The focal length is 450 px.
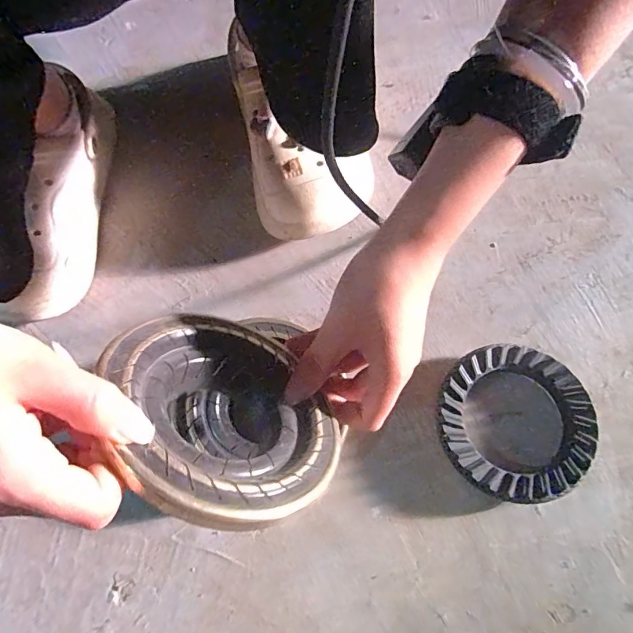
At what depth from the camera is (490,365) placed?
0.348m

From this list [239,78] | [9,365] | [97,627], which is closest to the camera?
[9,365]

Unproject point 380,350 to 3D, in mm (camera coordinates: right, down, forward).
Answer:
(34, 18, 237)

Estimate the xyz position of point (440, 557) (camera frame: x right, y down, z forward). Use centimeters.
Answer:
(9.0, 17.4, 32.2)

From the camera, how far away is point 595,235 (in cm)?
40.8

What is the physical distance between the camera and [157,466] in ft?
0.594

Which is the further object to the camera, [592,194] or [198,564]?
[592,194]

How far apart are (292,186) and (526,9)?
0.198 m

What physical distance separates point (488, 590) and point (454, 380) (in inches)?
5.79

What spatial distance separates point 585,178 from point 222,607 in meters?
0.480

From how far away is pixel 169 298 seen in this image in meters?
0.396

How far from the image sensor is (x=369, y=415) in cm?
25.2

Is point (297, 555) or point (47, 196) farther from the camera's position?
point (47, 196)

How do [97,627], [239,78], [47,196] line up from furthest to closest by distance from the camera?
[239,78] → [47,196] → [97,627]

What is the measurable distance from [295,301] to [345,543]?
19.3cm

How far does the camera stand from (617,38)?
7.96 inches

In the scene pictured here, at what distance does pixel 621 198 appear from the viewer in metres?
0.419

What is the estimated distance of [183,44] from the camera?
51.4cm

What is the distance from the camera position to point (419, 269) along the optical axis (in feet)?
0.749

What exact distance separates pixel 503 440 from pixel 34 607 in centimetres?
36.3

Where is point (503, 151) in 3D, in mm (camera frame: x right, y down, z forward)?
(87, -77, 209)

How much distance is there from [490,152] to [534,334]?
211 millimetres

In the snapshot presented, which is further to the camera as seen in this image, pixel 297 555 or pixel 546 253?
pixel 546 253
